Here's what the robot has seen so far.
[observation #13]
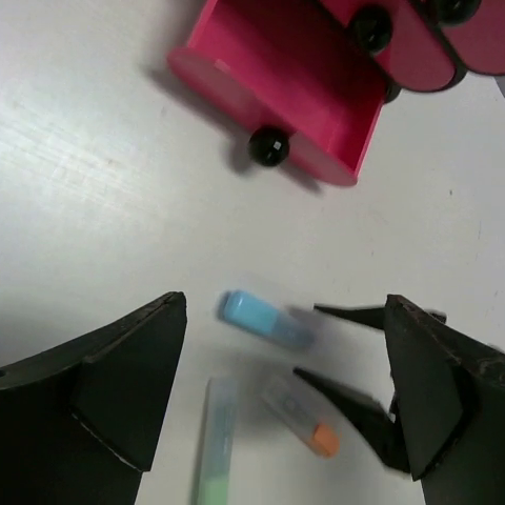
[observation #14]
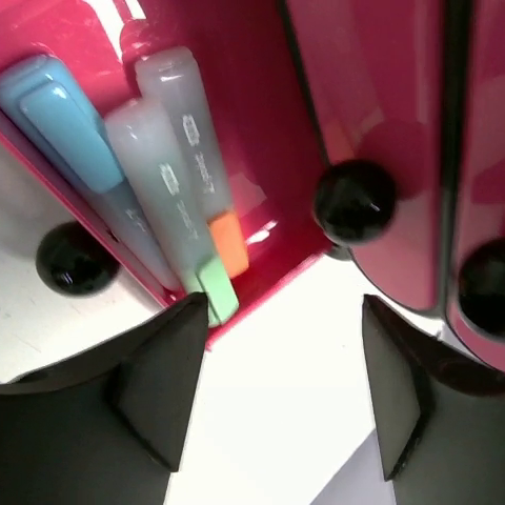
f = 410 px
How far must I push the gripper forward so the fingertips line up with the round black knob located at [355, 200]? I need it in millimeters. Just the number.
22

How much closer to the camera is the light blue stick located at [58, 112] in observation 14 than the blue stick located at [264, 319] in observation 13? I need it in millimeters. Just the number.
192

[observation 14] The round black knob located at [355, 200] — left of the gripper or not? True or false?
false

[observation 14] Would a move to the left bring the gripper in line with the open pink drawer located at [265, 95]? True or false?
true

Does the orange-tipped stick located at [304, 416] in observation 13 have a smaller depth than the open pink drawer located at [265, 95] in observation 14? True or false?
false

